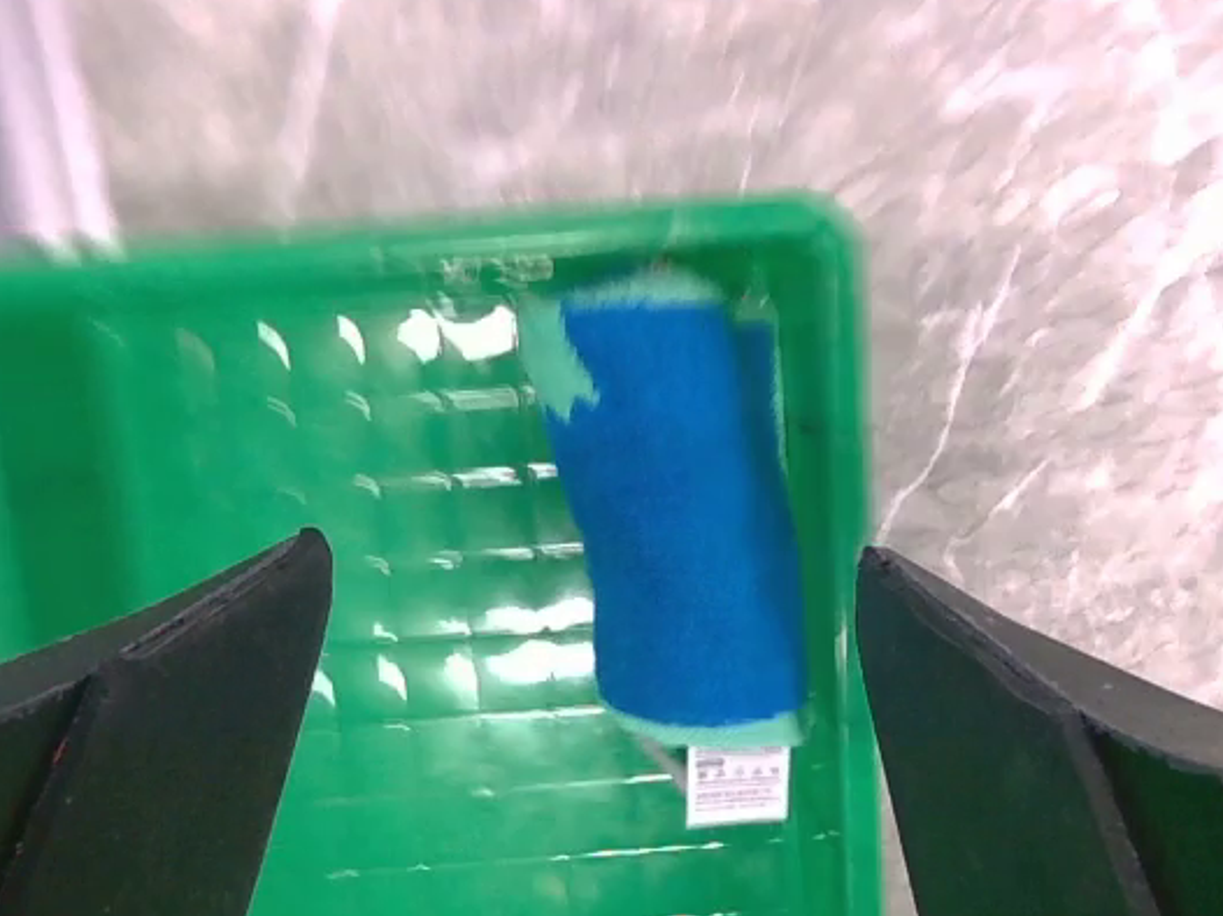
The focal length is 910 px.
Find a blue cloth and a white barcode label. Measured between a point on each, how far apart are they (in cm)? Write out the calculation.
Blue cloth: pixel (668, 461), depth ≈ 25.1 cm
White barcode label: pixel (735, 786), depth ≈ 26.5 cm
Difference in the image plane ≈ 9.7 cm
Depth difference = 26.5 - 25.1 = 1.4 cm
Distance = sqrt(difference in the image plane^2 + depth difference^2) = sqrt(9.7^2 + 1.4^2) = 9.8 cm
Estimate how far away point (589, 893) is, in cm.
32.5
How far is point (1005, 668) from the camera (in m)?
0.093
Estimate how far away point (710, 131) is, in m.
0.292
